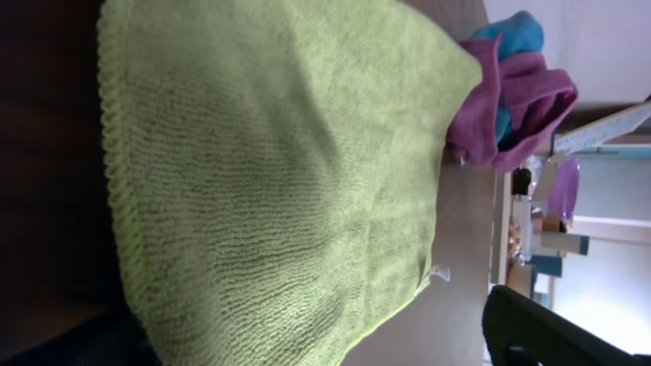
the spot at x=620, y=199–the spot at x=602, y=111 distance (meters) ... 2.038
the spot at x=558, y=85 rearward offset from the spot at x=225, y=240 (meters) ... 0.247
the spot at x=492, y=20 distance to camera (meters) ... 0.617
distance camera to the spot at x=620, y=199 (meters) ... 2.659
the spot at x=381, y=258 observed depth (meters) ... 0.226
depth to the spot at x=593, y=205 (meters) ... 2.771
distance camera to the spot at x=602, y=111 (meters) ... 1.205
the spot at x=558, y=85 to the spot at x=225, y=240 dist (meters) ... 0.398
